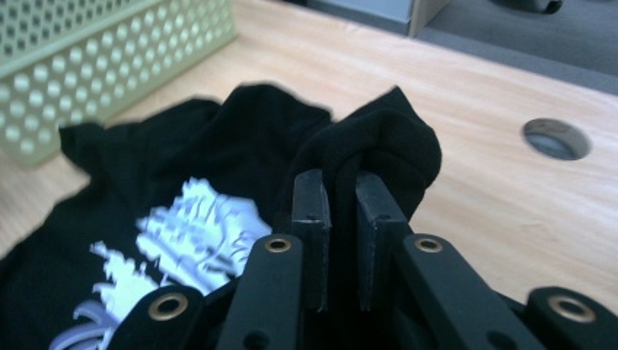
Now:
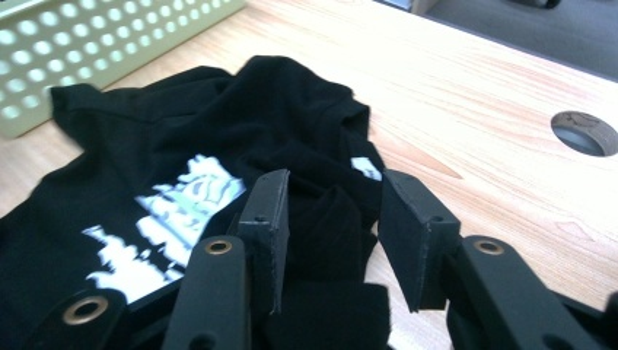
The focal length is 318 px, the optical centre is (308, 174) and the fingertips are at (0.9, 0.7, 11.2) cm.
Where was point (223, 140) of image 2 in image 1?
[213, 164]
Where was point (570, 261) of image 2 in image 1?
[534, 262]
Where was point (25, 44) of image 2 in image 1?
[39, 87]
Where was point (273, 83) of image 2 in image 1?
[256, 110]
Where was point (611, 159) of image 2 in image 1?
[578, 162]
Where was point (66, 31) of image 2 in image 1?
[74, 74]
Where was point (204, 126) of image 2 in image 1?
[196, 152]
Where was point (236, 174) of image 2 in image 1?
[224, 193]
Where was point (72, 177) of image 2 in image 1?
[80, 201]
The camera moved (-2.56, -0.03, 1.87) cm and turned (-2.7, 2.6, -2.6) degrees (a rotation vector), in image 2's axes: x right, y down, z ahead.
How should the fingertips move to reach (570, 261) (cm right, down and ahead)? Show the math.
Match in image 1: (534, 262)
Lens distortion: small
Without the rotation = (534, 262) rotated by (2.7, -2.6, 2.6) degrees = (507, 253)
Parallax in x = 507 - 570 = -63 px
Pixels from centre = 507 - 308 = 199 px
Depth = (focal length * move right - pixels from centre * move ahead) / parallax = (318 * (-2.56) - 199 * 1.87) / (-63) = (-814.08 - 372.13) / (-63) = -1186.21 / (-63) = 18.8 cm
Right of the camera: about 15.7 cm
Down from the camera: about 5.2 cm
From the fingertips = (right, down, depth) - fingertips = (15.7, 5.2, 18.8) - (0.9, 0.7, 11.2) = (14.8, 4.5, 7.6) cm
Would the fingertips close on that exact spot? no
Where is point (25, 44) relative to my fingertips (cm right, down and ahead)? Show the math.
Match in image 1: (39, 87)
Lens distortion: small, but the point shifts too little to triangulate reliably
Depth: about 22.4 cm
Right of the camera: about -20.1 cm
Down from the camera: about -9.2 cm
From the fingertips = (right, down, depth) - fingertips = (-20.1, -9.2, 22.4) - (0.9, 0.7, 11.2) = (-21.0, -9.9, 11.2) cm
Would the fingertips close on that exact spot? no
